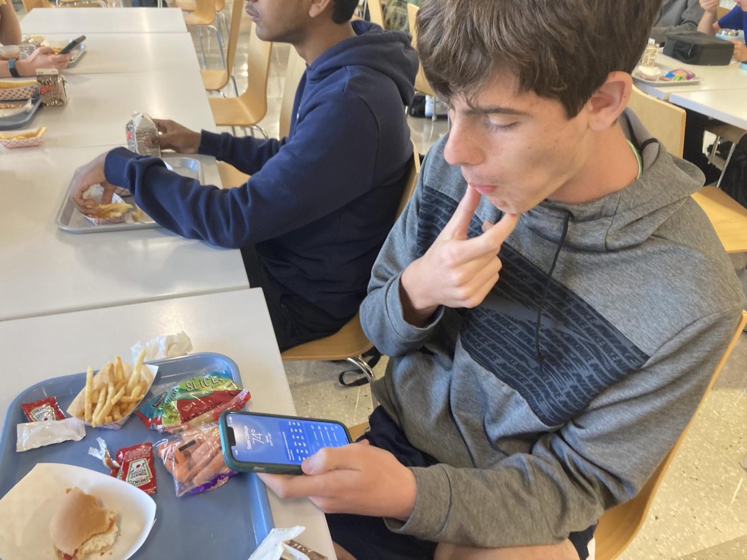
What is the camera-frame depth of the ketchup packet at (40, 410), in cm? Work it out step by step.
Opposite edges: (25, 415), (60, 407)
True size across the view ≈ 4.5 cm
Size in pixels = √((60 − 25)² + (415 − 407)²) = 36 px
Focal length ≈ 550 px
Distance = focal length × true size / size in pixels = 550 × 4.5 / 36 = 68.8 cm
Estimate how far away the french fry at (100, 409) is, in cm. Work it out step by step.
Opposite edges: (106, 387), (95, 426)
True size across the view ≈ 5.1 cm
Size in pixels = √((106 − 95)² + (426 − 387)²) = 41 px
Distance = focal length × true size / size in pixels = 550 × 5.1 / 41 = 68.4 cm
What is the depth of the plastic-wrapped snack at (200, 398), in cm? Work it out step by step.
Opposite edges: (145, 425), (236, 383)
True size across the view ≈ 12.9 cm
Size in pixels = √((236 − 145)² + (425 − 383)²) = 100 px
Distance = focal length × true size / size in pixels = 550 × 12.9 / 100 = 71.0 cm
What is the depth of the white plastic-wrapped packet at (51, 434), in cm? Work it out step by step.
Opposite edges: (16, 438), (85, 430)
True size across the view ≈ 8.4 cm
Size in pixels = √((85 − 16)² + (438 − 430)²) = 69 px
Distance = focal length × true size / size in pixels = 550 × 8.4 / 69 = 67.0 cm
